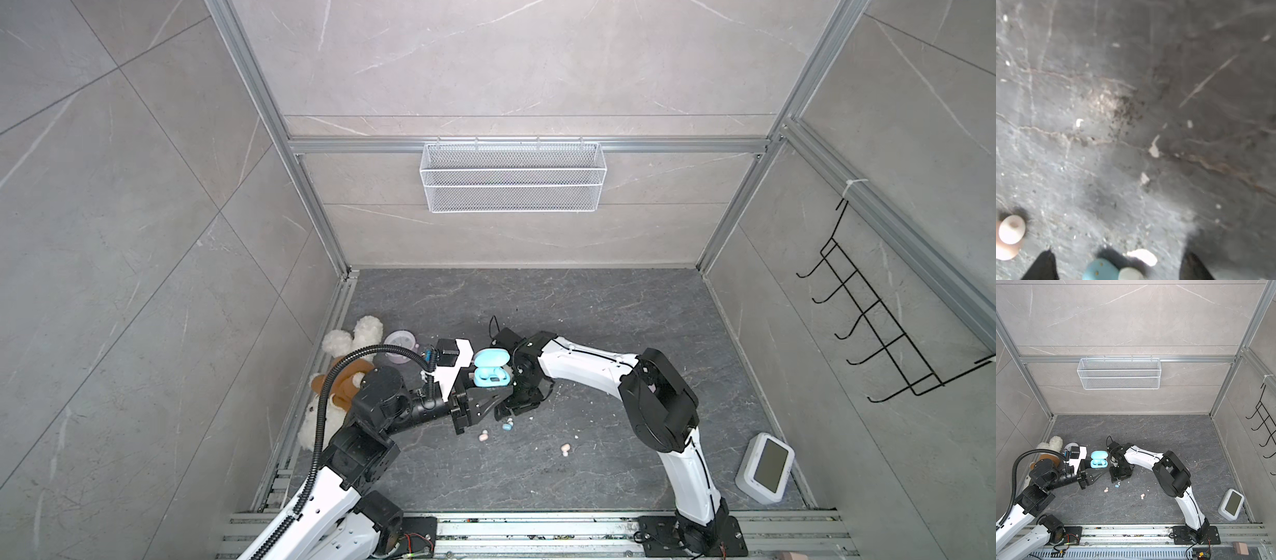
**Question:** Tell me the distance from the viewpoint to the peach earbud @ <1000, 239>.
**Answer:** 12.3 cm

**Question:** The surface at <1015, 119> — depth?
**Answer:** 9.8 cm

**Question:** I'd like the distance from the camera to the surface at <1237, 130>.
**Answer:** 7.3 cm

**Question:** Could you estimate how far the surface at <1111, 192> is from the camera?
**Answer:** 9.9 cm

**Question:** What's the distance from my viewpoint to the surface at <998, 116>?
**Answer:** 10.0 cm

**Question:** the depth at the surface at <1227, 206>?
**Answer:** 8.6 cm

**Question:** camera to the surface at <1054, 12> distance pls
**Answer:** 7.2 cm

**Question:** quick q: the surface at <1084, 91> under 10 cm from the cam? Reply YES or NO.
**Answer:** YES

